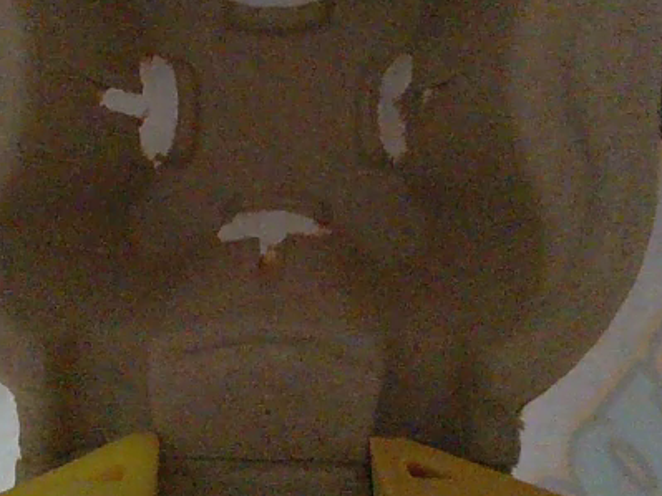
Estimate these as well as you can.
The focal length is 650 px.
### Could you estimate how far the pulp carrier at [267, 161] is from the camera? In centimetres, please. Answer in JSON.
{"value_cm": 12.9}

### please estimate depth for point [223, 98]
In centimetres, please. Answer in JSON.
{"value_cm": 12.8}

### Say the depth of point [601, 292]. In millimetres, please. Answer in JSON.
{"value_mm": 96}

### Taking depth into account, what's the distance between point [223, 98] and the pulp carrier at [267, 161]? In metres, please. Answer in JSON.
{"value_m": 0.015}

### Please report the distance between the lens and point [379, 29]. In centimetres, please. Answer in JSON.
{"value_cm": 12.7}

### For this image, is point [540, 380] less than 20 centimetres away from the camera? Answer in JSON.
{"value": true}

